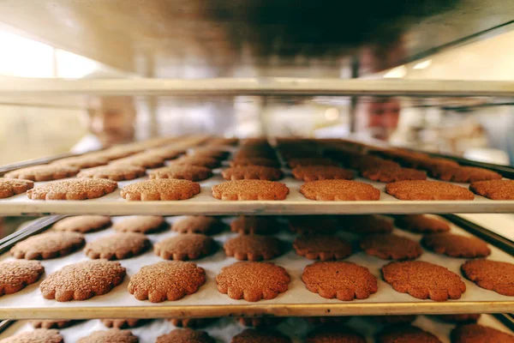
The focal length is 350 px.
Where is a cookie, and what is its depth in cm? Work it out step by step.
Pixel: (73, 189)
Edges: (26, 193), (116, 185)
Apparent size = sqrt((116 - 26)**2 + (193 - 185)**2) = 90 px
Actual size ~ 7.4 cm
Distance = focal length * actual size / apparent size = 350 * 7.4 / 90 = 28.8 cm
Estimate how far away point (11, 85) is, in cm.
25.6
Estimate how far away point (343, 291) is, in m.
0.29
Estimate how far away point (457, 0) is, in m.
0.29
